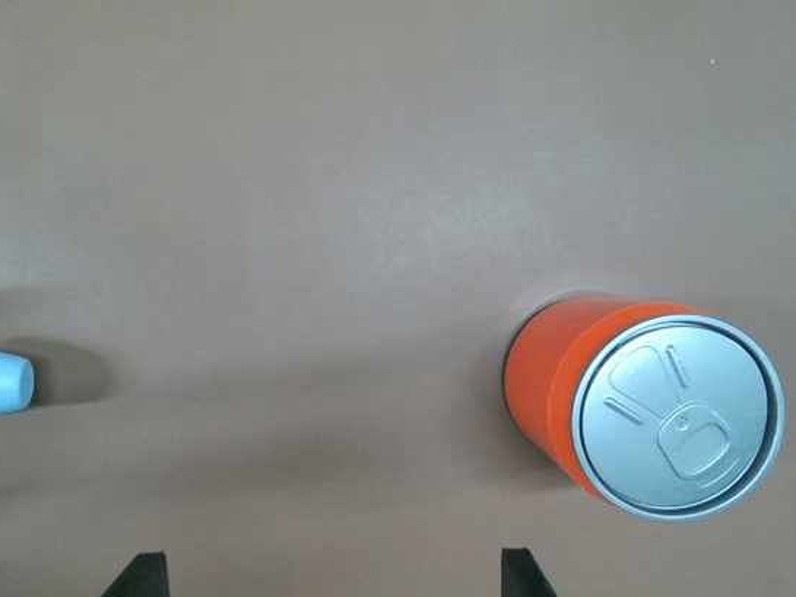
which way to nudge the arm for the can seen at 640,409, left or right
Reply in plain English.
Answer: Right.
Tell me how much farther the gripper must advance to line up with the can seen at 640,409. Answer in centimeters. Reply in plain English.
Answer: Looks like 27.3 cm.
